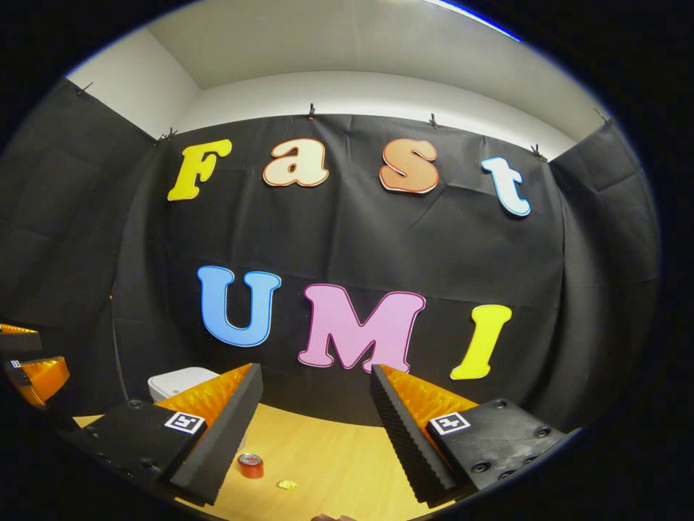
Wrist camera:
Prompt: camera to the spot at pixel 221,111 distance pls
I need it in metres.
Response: 0.868 m

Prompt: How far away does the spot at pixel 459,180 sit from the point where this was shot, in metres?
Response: 0.698 m

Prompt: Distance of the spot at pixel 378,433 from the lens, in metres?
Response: 0.627 m

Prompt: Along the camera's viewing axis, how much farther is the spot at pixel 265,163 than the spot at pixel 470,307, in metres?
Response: 0.154 m

